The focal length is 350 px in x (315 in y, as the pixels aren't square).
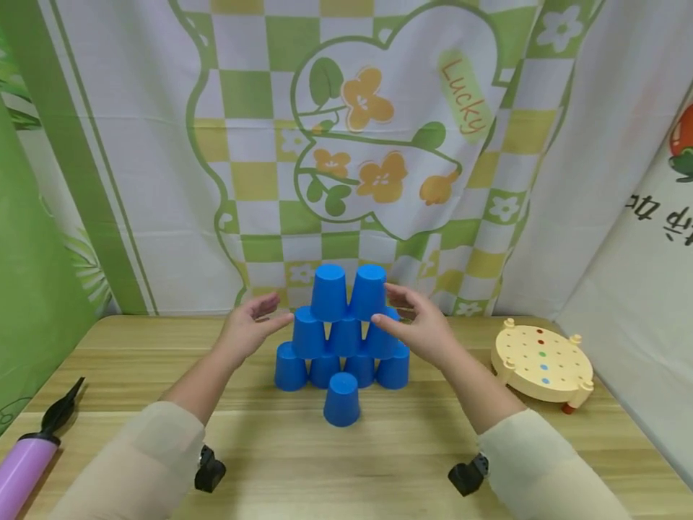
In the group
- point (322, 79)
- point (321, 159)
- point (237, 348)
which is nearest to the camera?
point (237, 348)

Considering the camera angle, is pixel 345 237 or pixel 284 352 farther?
pixel 345 237

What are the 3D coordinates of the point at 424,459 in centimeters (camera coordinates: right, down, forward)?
(11.6, 33.0, 52.2)

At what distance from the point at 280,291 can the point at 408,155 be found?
386mm

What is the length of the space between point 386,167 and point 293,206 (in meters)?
0.175

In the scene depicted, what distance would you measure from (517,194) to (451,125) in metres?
0.188

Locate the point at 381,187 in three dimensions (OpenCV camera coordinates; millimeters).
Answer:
(60, -136, 593)

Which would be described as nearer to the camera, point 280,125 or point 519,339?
point 280,125

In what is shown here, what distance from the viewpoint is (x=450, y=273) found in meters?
0.736

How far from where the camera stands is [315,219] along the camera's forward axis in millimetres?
618

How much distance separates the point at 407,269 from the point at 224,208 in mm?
364

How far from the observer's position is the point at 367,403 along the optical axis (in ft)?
1.978

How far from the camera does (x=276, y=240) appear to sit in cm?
64.6

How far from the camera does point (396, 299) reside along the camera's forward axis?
49.0 centimetres

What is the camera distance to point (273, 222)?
24.64 inches

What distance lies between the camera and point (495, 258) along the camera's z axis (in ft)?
2.258

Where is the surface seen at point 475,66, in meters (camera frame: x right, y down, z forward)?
(0.175, -0.291, 0.472)

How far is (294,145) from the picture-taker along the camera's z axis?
55.7 cm

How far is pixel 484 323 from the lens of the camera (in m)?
0.834

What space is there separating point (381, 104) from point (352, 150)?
0.279 ft

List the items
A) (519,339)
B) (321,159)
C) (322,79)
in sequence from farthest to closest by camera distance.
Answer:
(519,339) > (321,159) > (322,79)

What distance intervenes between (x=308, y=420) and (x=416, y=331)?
284mm
